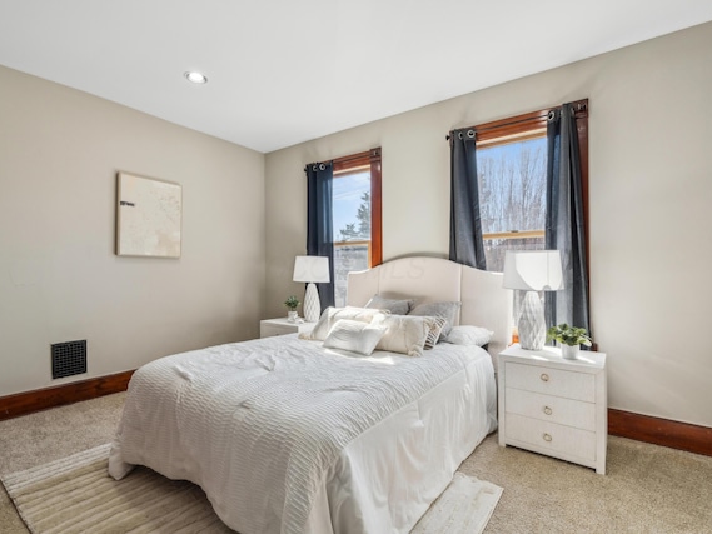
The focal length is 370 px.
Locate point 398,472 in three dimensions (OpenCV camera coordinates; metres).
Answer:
(0.17, 0.84, 1.54)

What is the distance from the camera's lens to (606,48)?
99.9 inches

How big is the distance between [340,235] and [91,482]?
2849 millimetres

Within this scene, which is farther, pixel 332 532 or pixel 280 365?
pixel 280 365

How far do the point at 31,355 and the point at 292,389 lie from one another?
8.44ft

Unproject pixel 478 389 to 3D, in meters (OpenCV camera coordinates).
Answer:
(0.77, 0.78, 2.40)

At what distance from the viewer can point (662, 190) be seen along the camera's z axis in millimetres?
2405

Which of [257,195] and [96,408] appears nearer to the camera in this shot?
[96,408]

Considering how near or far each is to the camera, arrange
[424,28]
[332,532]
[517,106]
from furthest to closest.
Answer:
[517,106], [424,28], [332,532]

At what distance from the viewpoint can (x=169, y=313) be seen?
3725 millimetres

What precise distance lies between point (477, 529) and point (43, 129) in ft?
12.9

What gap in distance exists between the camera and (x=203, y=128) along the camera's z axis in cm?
390

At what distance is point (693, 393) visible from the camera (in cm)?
232

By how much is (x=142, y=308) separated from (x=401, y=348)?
2.60m

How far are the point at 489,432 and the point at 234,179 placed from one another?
363 cm

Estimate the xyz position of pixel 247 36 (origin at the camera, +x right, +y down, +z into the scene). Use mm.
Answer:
(-698, -1471, 2377)

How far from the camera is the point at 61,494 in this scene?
5.89 feet

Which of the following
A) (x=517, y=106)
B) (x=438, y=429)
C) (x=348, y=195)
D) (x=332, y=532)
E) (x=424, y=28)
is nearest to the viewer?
(x=332, y=532)

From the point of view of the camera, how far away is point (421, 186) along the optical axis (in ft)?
11.1

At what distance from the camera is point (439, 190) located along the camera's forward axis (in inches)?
129

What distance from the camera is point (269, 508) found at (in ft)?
4.22

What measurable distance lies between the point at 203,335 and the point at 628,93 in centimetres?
421
